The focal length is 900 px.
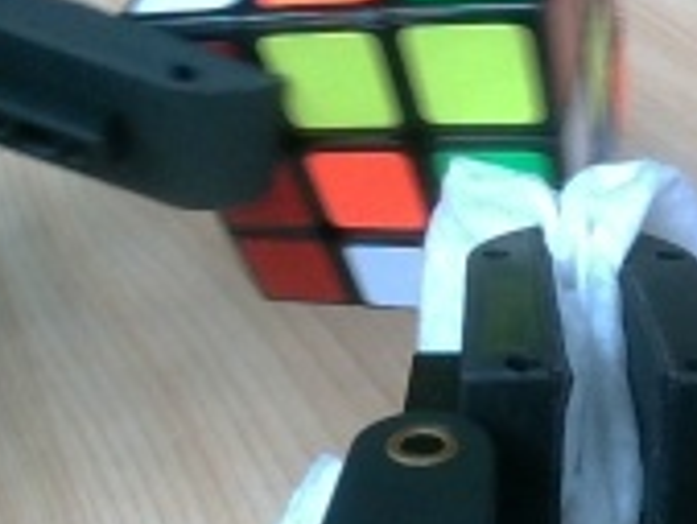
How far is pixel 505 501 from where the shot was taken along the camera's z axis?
2.98 inches

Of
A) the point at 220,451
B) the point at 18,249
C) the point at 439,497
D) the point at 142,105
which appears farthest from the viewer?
the point at 18,249

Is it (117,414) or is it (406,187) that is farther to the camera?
(117,414)

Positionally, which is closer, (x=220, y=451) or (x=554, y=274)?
(x=554, y=274)

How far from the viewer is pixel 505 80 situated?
0.10m

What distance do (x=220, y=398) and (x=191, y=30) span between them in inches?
6.16

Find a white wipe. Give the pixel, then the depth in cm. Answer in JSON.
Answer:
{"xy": [604, 237], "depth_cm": 9.1}

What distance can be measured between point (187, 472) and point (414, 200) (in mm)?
147

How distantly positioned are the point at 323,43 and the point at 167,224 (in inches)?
8.22

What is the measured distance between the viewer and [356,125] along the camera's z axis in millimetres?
116

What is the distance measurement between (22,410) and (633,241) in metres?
0.23

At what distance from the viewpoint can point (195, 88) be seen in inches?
4.30

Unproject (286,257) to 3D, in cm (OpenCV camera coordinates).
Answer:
(-0.9, -0.1, 14.2)

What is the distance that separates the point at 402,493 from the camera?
6.5 cm

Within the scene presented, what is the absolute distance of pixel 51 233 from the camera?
32.5 centimetres

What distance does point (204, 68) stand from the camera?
0.365 ft

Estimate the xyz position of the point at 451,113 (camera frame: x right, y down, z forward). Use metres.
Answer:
(0.013, -0.018, 0.109)

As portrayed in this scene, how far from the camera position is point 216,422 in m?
0.25
